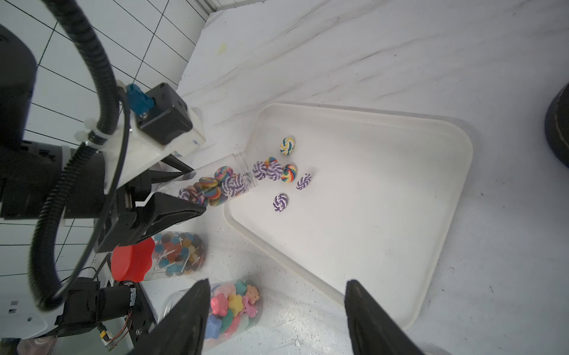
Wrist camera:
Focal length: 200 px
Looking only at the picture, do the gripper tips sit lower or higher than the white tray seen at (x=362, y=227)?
Lower.
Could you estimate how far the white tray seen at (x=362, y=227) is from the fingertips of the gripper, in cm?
About 18.2 cm.
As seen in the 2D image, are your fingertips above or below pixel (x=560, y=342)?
Above.
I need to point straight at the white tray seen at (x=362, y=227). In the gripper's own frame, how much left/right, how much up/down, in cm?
Right: 10.4 cm, then down: 7.2 cm.
